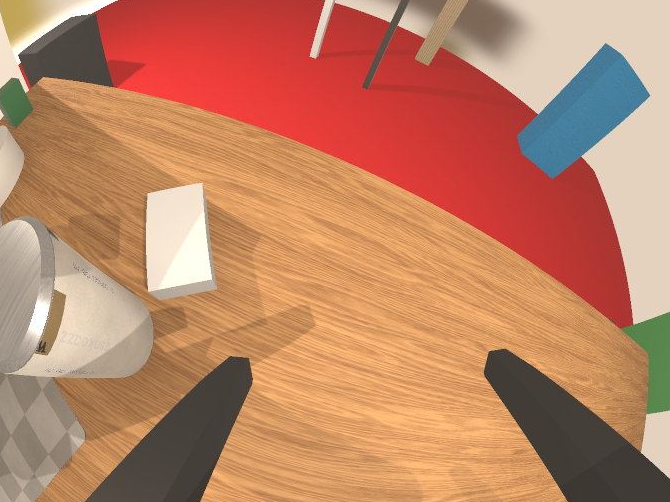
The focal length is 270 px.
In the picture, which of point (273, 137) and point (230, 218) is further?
point (273, 137)

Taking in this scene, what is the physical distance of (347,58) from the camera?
6.654 feet

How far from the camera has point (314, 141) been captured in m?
1.466

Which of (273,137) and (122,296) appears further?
(273,137)

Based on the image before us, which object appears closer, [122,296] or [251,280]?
[122,296]

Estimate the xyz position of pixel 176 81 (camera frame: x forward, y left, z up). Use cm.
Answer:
(143.3, 111.5, 119.4)

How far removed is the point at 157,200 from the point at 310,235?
130 millimetres

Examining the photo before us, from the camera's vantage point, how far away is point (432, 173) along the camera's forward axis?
1627 millimetres

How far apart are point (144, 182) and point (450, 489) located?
39.6 cm

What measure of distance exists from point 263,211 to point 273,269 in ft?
0.173

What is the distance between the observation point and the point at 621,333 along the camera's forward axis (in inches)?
12.93

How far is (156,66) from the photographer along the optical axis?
4.803ft

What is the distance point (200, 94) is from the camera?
1.424 m

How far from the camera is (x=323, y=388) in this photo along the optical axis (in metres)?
0.180

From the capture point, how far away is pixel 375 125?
167.4cm

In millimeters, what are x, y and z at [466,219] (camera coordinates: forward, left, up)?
(1546, -812, 199)

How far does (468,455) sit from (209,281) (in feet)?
0.872
